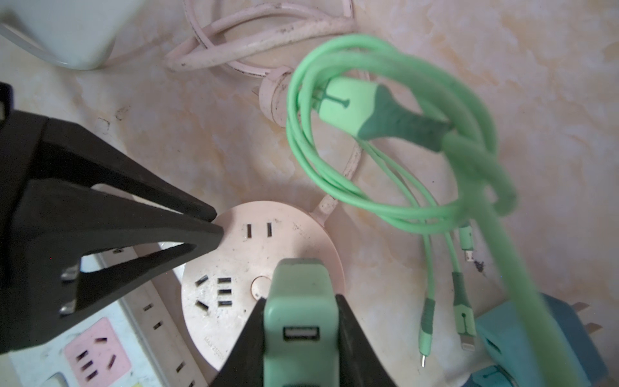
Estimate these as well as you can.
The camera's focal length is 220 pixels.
> Give an estimate of the distance between the spot at (431,255) and the spot at (456,304). I need it in mm.
33
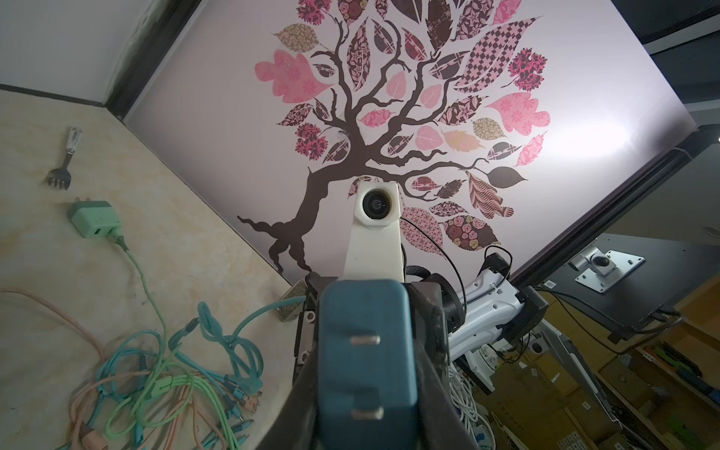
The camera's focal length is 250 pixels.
> Give an estimate of the distance between the spot at (315,154) and the spot at (161,38). I need it in mm.
430
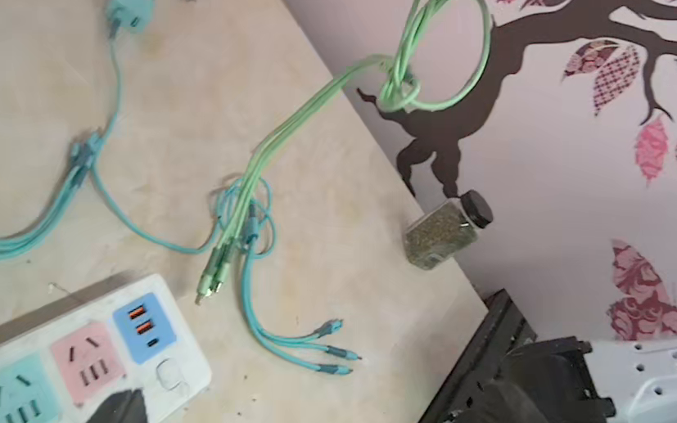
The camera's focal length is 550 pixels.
> Give an estimate of the distance between the spot at (352,376) and the spot at (124,140). I need it in mm.
282
